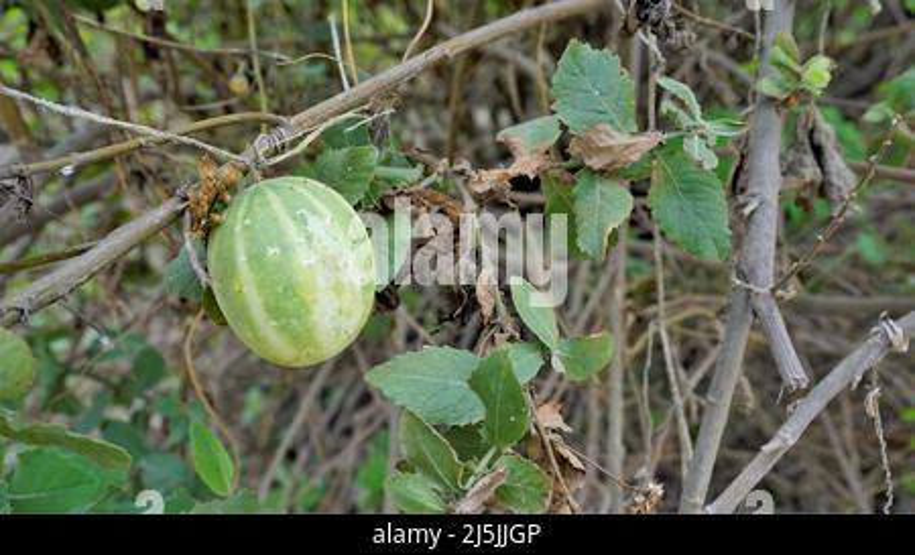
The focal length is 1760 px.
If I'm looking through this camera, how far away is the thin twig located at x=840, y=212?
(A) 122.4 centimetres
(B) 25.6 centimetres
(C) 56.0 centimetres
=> C
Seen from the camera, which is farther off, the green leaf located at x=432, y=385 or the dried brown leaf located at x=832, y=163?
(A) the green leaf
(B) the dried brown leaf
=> B
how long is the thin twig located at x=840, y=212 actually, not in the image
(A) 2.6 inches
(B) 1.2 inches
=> A
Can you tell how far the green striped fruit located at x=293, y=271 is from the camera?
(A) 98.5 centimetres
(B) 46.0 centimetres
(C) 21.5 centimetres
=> B
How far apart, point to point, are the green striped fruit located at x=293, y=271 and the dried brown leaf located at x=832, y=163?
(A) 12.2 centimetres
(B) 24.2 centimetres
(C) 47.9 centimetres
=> B
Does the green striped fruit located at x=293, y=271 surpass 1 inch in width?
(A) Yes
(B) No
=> A
